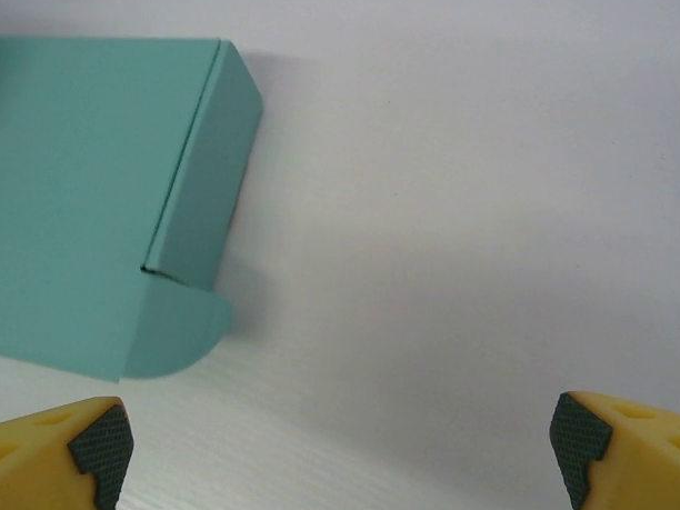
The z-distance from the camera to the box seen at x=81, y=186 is 6.2 inches.
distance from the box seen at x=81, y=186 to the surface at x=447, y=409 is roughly 6.2 inches
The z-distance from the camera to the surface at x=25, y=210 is 6.2 inches.
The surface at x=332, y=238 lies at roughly 7.5 inches from the camera.
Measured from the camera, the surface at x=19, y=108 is 6.8 inches away.
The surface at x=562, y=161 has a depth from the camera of 7.1 inches.
